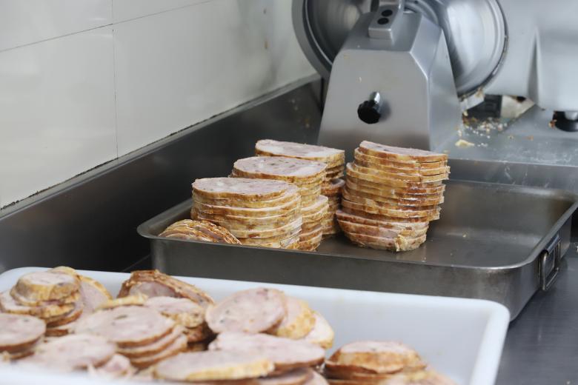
Question: What's the distance from my viewpoint to the tray handle?
[A] 1.1m
[B] 1.8m
Answer: B

Question: Next: depth of the stainless steel tray near x=446, y=263 minus depth of the slice of rolled meat near x=213, y=366.
[A] 0.4m
[B] 0.7m
[C] 0.2m
Answer: A

Question: What is the distance between the camera and the spot at x=40, y=252?
[A] 1.0m
[B] 5.5m
[C] 1.8m
[D] 3.2m
Answer: C

